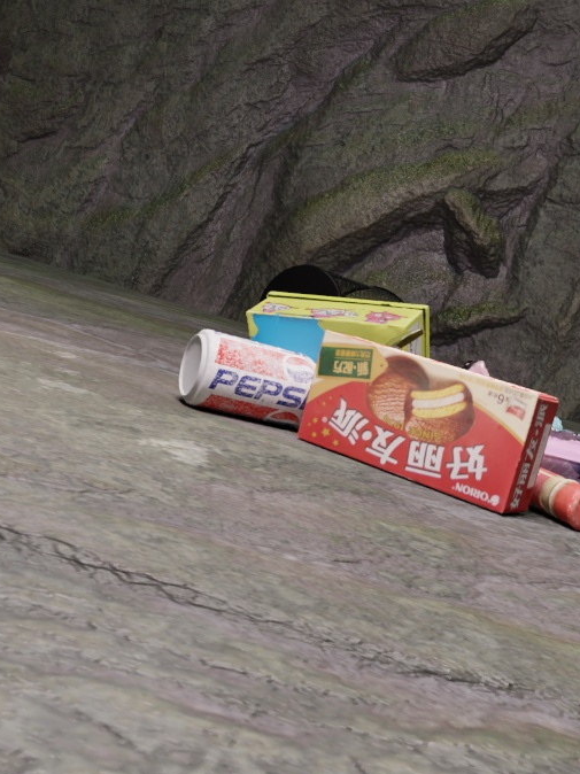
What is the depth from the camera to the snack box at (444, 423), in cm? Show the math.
Opposite edges: (309, 388), (541, 459)
True size parallel to the image plane ≈ 23.1 cm
Apparent size = √((541 - 309)² + (459 - 388)²) = 243 px
Focal length ≈ 1050 px
Distance = focal length × true size / apparent size = 1050 × 23.1 / 243 = 99.8 cm
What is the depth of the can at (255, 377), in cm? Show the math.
Opposite edges: (181, 362), (307, 395)
True size parallel to the image plane ≈ 13.4 cm
Apparent size = √((307 - 181)² + (395 - 362)²) = 130 px
Distance = focal length × true size / apparent size = 1050 × 13.4 / 130 = 108.2 cm
